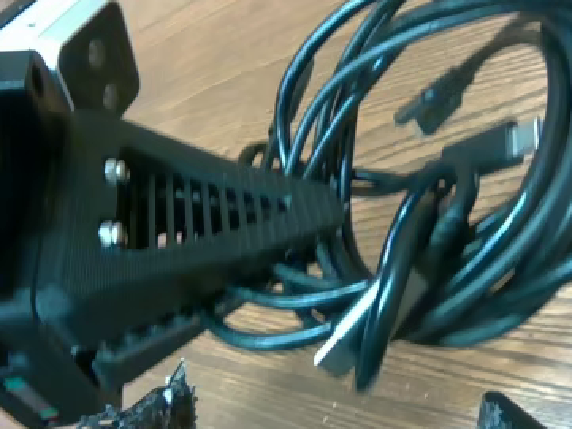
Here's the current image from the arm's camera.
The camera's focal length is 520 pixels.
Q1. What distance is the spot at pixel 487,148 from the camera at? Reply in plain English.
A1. It's 129 mm away.

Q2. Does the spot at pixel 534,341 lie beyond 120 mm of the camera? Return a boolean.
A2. true

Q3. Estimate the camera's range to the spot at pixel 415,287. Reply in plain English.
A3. Close to 106 mm.

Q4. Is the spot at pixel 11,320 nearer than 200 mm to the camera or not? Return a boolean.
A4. true

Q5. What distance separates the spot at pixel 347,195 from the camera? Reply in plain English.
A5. Approximately 159 mm.

